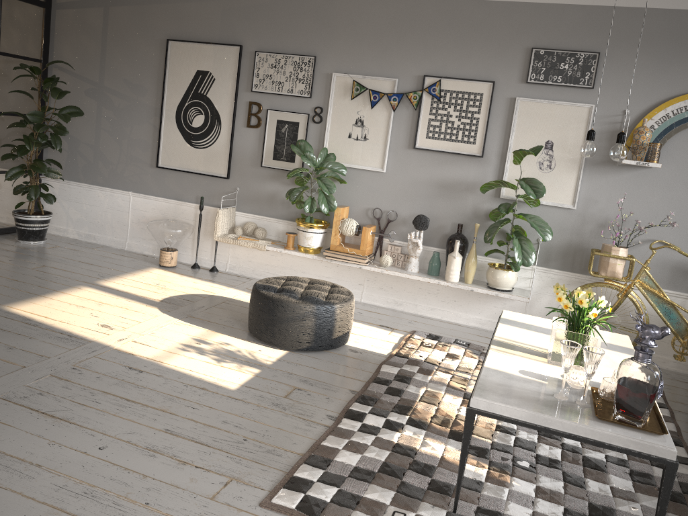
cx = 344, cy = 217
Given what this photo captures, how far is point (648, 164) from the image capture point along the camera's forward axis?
4.19 meters

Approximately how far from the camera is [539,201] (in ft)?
15.2

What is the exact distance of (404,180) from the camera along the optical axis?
5.06 metres

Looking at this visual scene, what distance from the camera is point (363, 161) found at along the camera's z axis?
514 cm

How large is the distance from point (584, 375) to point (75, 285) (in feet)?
12.5

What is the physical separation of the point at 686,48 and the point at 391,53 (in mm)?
2195

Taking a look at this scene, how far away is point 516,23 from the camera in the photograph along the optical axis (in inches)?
183

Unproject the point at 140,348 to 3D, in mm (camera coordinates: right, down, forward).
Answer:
(-1236, 796, 3614)

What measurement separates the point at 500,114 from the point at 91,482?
3800 mm

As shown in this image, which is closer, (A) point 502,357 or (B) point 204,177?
(A) point 502,357

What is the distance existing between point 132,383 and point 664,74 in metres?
4.13

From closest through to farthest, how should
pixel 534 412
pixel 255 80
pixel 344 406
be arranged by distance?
pixel 534 412
pixel 344 406
pixel 255 80

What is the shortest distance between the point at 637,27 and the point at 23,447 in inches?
182

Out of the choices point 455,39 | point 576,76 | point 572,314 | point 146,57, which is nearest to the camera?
point 572,314

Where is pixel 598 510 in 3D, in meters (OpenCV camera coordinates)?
(1.07, 1.23, 2.49)

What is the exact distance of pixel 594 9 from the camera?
446cm

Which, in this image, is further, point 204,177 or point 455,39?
point 204,177

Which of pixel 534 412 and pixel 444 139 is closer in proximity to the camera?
pixel 534 412

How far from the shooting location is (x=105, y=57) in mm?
5975

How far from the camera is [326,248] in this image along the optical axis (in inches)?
211

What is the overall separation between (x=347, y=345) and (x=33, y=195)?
11.4 feet

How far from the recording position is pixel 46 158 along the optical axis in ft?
20.8

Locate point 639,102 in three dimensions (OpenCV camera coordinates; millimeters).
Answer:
(2196, -853, 4410)
